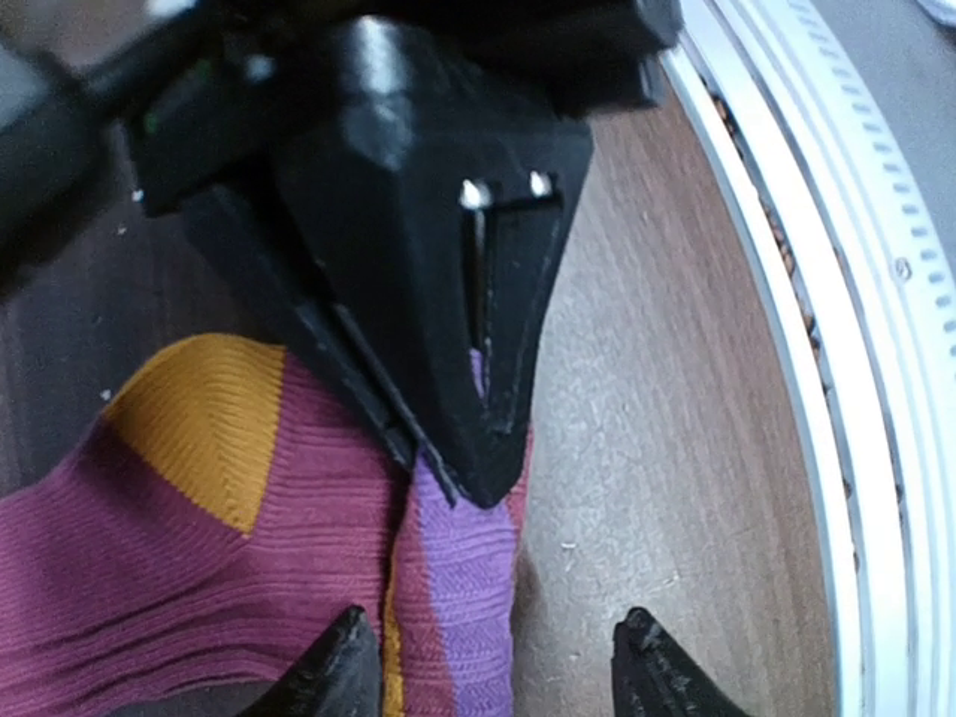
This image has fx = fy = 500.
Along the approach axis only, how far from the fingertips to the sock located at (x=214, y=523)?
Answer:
roughly 1.6 cm
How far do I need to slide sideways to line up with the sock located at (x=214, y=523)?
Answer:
left by 6.7 cm
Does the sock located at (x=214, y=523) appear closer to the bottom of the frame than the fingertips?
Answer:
no
